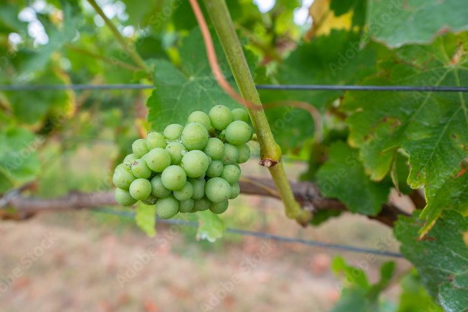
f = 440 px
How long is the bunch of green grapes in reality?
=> 3.6 inches
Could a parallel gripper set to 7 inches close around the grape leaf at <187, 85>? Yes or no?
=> Yes
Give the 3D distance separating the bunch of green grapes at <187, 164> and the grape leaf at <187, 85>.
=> 4.7 inches
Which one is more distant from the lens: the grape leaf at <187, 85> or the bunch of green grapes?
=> The grape leaf
